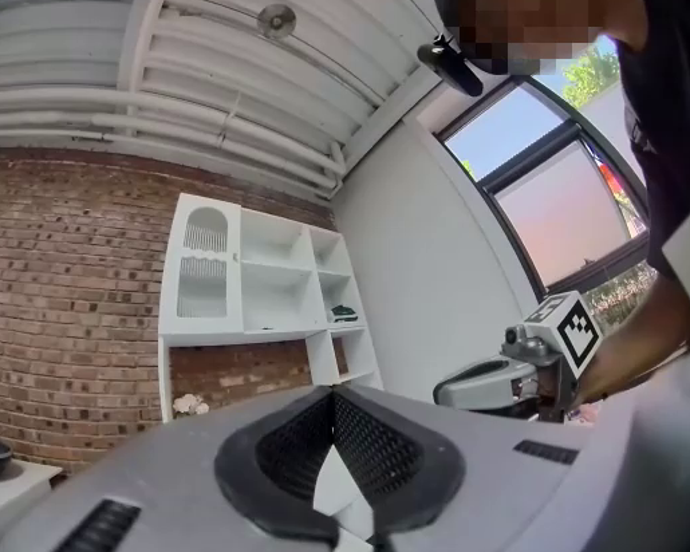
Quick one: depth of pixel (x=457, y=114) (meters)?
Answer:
I'd estimate 1.373 m.
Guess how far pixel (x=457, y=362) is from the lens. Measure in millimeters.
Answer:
1036 mm, roughly.
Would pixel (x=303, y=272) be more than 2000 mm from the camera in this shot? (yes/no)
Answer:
No
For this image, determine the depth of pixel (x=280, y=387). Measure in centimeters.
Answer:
100.2 cm, roughly.
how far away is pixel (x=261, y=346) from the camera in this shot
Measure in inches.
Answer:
Depth: 41.1 in.
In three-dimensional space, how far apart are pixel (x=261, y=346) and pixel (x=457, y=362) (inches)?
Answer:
approx 44.1 in
